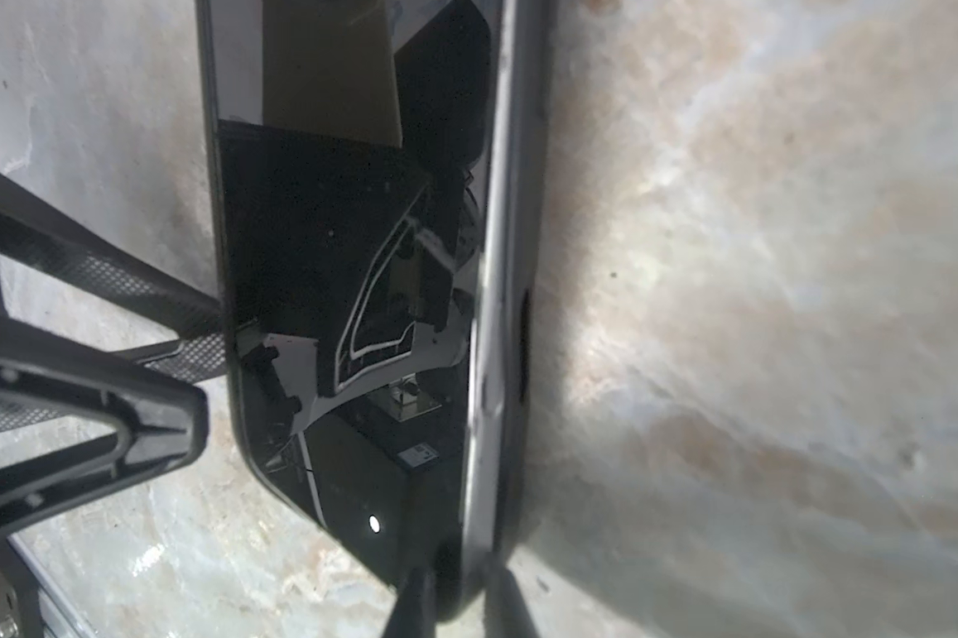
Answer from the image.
Query: Do you know how far the fingertips are from the phone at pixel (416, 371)?
Result: 3.6 cm
